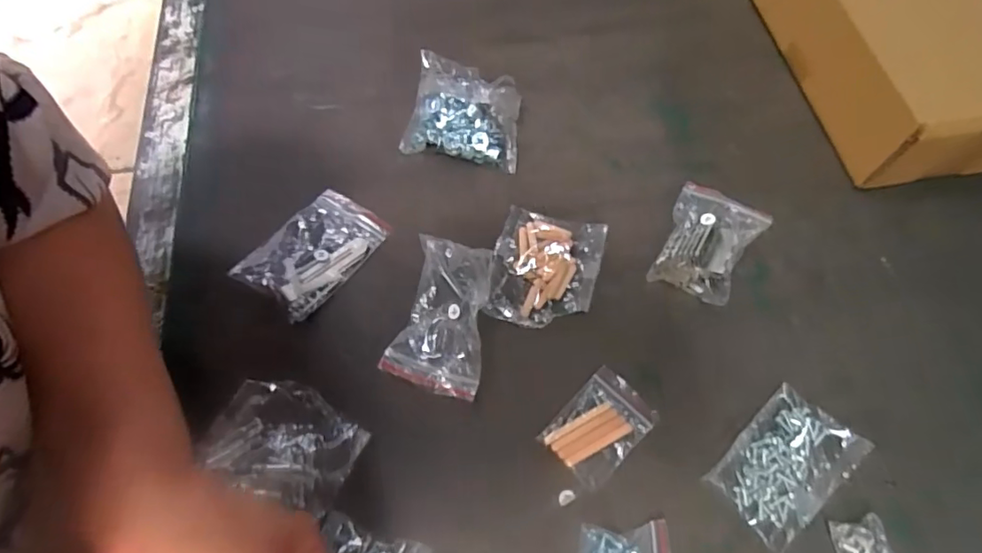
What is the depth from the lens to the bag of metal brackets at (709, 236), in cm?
41.0
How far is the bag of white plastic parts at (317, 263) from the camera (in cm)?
40.9
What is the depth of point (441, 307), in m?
0.37
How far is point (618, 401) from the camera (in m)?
0.36
